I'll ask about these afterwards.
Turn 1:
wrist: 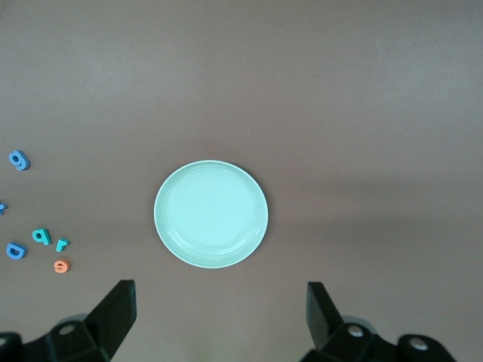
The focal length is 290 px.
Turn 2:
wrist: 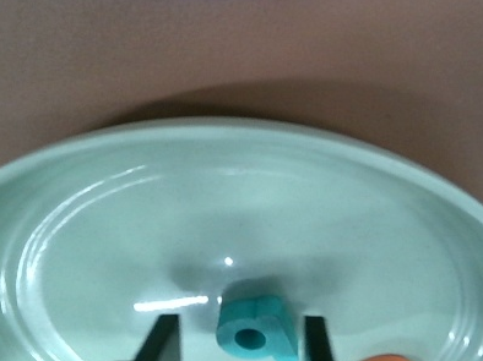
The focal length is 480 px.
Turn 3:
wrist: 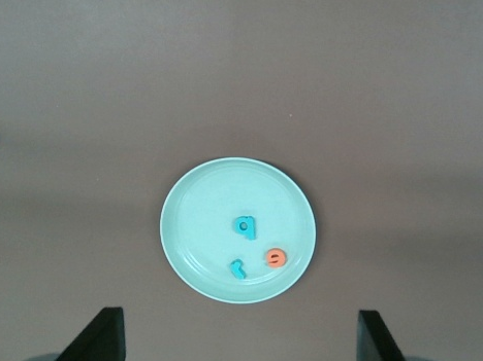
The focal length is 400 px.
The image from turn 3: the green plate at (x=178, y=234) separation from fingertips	381 millimeters
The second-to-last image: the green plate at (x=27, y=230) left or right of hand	Left
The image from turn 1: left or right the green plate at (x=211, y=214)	Left
